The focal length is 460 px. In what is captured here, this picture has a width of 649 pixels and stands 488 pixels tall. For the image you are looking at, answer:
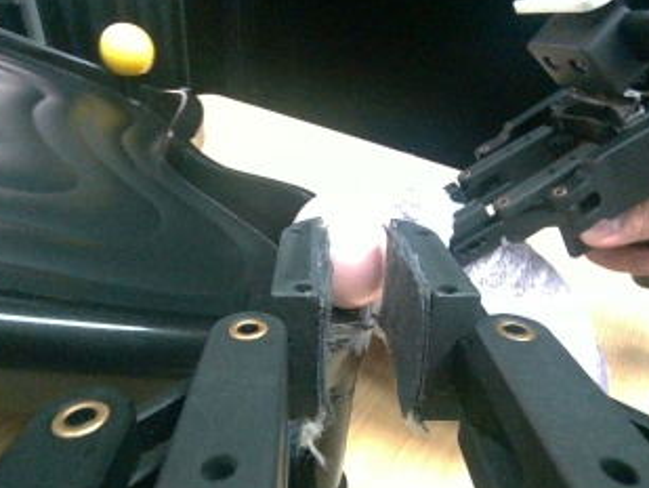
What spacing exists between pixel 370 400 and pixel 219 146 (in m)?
0.354

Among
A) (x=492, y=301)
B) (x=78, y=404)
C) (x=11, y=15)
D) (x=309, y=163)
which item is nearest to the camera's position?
(x=78, y=404)

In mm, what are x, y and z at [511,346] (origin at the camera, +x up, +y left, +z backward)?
(-15, -28, -69)

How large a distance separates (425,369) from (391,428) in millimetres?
162

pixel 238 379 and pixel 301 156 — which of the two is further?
pixel 301 156

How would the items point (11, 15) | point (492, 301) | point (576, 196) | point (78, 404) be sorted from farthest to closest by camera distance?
point (11, 15), point (492, 301), point (576, 196), point (78, 404)

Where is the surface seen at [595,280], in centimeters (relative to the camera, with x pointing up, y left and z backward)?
(-2.8, -20.3, -34.5)

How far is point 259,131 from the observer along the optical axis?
54.7cm

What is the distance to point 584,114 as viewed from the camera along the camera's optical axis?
19.4 centimetres

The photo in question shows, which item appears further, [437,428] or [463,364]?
[437,428]

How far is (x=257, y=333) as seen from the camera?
74 mm

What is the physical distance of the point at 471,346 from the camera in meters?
0.074

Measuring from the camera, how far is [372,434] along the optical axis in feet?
0.726

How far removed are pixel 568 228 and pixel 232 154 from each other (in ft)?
1.214

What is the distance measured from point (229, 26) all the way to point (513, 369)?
1.594m

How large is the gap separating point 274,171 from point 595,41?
1.075 ft

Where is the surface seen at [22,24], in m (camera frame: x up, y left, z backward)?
(0.731, 1.008, -1.481)

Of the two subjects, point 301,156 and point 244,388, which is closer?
point 244,388

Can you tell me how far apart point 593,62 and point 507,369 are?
0.155m

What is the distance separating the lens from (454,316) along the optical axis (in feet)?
0.252

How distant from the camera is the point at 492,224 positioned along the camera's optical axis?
0.194m

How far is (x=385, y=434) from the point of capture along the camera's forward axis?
22.2 cm

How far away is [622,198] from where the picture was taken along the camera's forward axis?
18.0 centimetres
